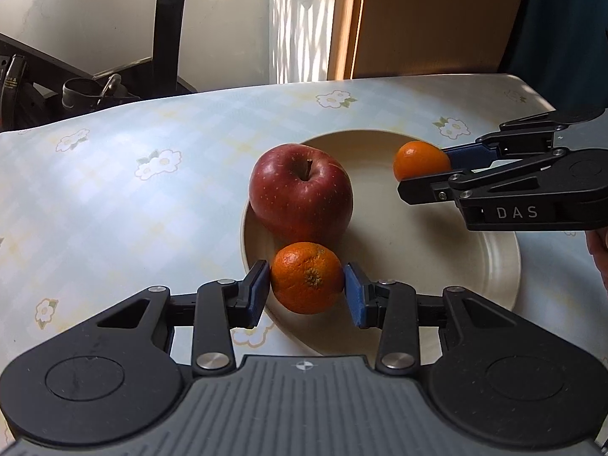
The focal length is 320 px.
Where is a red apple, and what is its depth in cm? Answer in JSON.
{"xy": [300, 194], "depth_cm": 17.0}
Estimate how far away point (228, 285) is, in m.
0.11
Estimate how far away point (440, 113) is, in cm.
33.9
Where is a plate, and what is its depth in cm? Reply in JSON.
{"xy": [424, 247], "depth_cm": 21.3}
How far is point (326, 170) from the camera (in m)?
0.18
